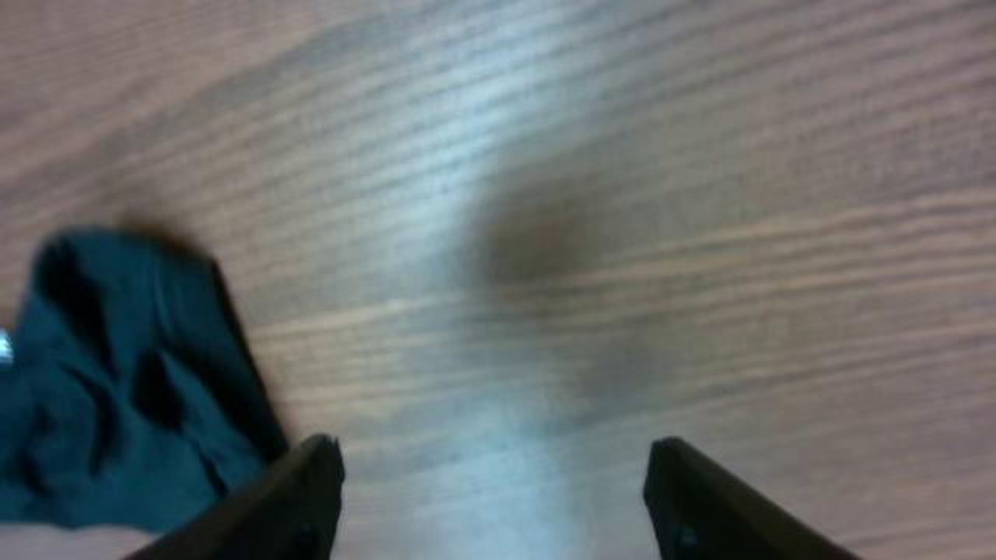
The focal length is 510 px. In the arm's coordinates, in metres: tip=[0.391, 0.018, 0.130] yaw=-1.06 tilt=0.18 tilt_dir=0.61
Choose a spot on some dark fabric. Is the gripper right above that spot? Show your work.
Dark fabric: pixel (140, 430)
Going straight down, the gripper lands at: (500, 280)
Offset right in the picture ≈ -0.163 m
Offset up in the picture ≈ -0.066 m
Picture right, in the arm's axes = (cos(yaw), sin(yaw)) = (cos(-1.06), sin(-1.06)) = (0.489, -0.872)
Picture up, in the arm's axes = (-sin(yaw), cos(yaw)) = (0.872, 0.489)
Move = offset right * picture right + offset up * picture up = -0.163 * (0.489, -0.872) + (-0.066) * (0.872, 0.489) = (-0.137, 0.110) m
New position = tip + move = (0.391, 0.018) + (-0.137, 0.110) = (0.254, 0.128) m
Distance to move = sqrt((-0.137)^2 + 0.110^2) = 0.176 m
Lined up (within 0.02 m)? 0.176 >= 0.02, so no
